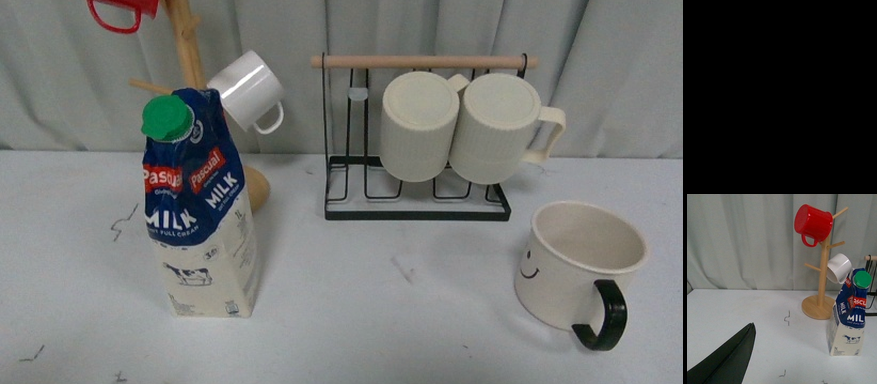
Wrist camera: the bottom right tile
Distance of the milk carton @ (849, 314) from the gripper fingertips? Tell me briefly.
Right now, the milk carton @ (849, 314) is 21.2 cm from the gripper tips.
